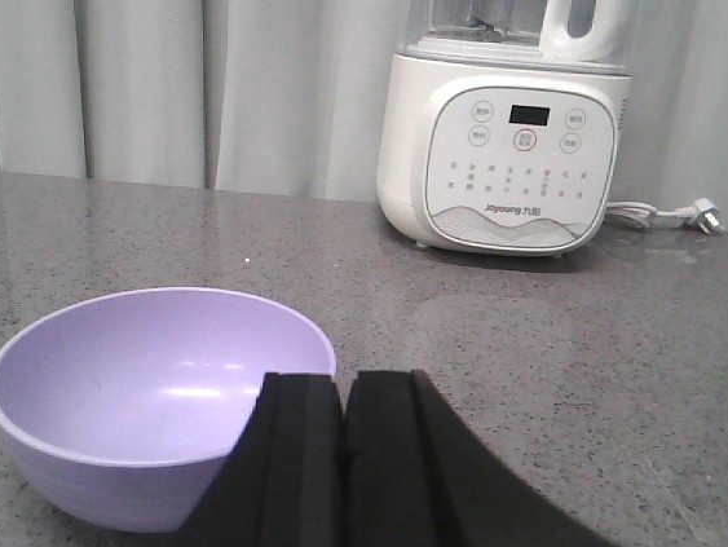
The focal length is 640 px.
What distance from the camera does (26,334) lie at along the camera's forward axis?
0.266 meters

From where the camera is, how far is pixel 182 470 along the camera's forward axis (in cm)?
20.6

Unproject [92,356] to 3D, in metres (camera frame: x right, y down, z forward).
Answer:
(-0.125, 0.038, 0.295)

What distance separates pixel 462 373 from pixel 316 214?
0.313m

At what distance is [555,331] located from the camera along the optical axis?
45.1 centimetres

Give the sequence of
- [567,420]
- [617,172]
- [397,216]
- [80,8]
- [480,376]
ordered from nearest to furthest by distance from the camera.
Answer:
1. [567,420]
2. [480,376]
3. [397,216]
4. [80,8]
5. [617,172]

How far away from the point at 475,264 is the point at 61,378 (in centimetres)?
36.5

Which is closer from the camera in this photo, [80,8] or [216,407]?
[216,407]

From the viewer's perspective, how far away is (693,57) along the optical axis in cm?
69.0

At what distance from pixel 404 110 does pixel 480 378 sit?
0.261 meters

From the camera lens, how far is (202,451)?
0.924ft

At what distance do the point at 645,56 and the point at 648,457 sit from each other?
20.00 inches

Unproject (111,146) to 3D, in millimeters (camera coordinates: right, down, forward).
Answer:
(-281, -142, 704)

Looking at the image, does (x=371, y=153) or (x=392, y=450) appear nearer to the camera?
(x=392, y=450)

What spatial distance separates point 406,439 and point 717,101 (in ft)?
2.438

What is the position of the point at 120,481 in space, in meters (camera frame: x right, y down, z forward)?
(-0.077, 0.066, 0.205)

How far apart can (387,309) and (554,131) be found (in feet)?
0.648

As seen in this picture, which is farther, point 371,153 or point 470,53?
point 371,153

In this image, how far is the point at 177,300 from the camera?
0.319m

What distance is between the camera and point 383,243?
589 millimetres

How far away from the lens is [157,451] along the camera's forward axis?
0.280 meters

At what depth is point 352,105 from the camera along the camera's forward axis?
0.678 metres

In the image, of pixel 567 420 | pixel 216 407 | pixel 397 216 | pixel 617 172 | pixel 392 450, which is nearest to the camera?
pixel 392 450
